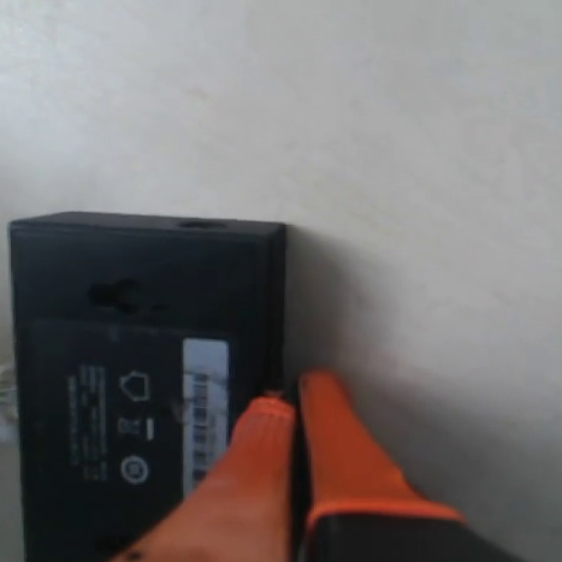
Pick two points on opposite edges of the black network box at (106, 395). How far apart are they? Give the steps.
Physical size: about 4.8 cm
Edges: (19, 395), (255, 395)
Apparent size = 255 - 19 = 236 px
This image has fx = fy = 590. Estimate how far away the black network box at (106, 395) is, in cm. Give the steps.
Distance from the camera = focal length * physical size / apparent size = 590 * 4.8 / 236 = 12.0 cm
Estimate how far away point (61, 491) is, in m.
0.12
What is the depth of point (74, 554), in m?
0.12
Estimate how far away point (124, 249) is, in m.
0.11
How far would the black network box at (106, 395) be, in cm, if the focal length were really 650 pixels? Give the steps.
Distance from the camera = focal length * physical size / apparent size = 650 * 4.8 / 236 = 13.2 cm
